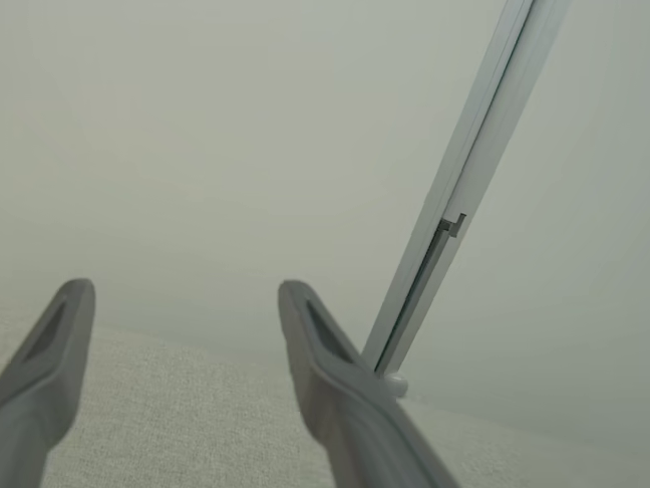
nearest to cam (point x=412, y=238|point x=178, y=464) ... point x=178, y=464
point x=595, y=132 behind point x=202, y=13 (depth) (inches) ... 4
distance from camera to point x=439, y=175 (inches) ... 28
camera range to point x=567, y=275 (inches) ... 30
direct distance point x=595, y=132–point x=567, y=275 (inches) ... 8
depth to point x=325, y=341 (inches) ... 4
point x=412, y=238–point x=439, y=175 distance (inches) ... 4
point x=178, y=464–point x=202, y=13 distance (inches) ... 21
